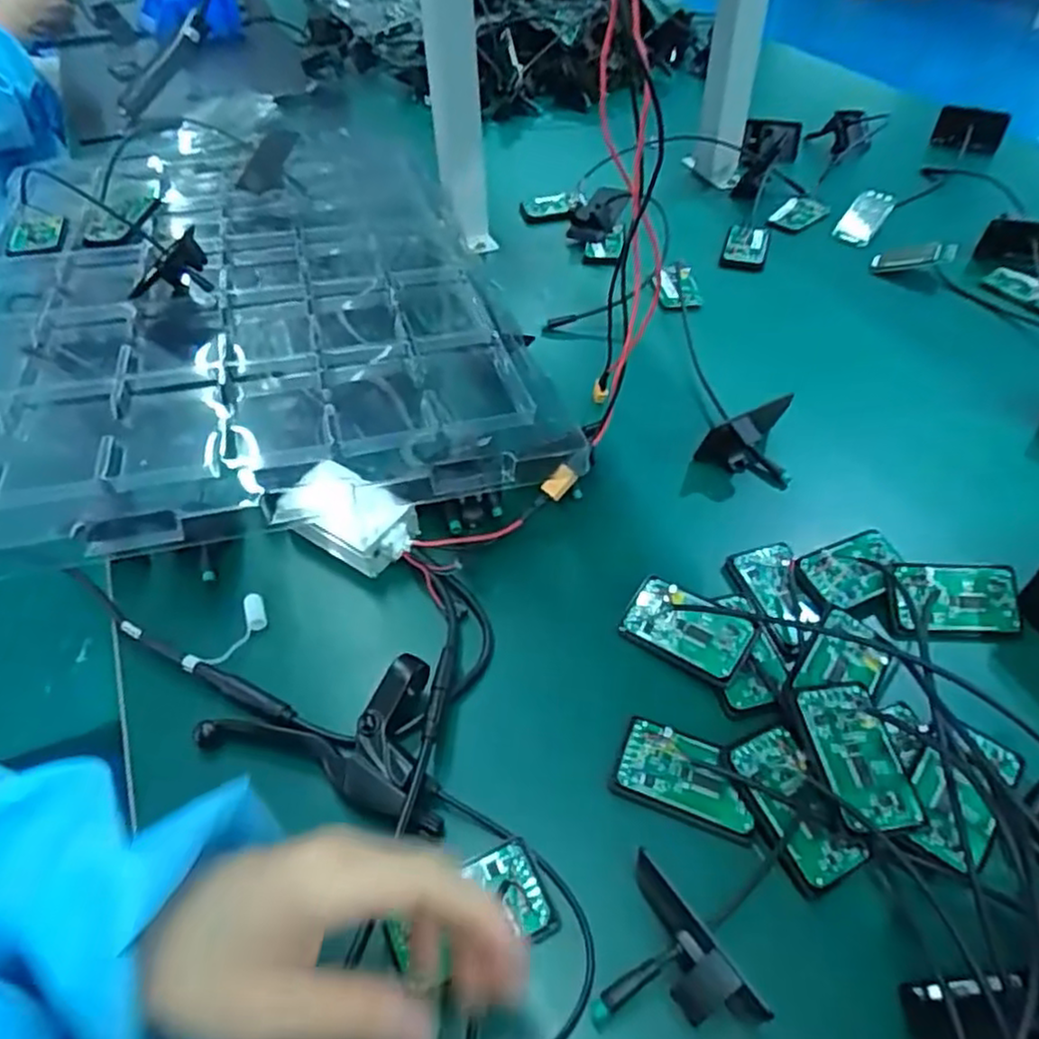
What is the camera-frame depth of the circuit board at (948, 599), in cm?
45.5
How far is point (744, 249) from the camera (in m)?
0.766
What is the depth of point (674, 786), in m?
0.384
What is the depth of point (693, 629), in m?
0.443
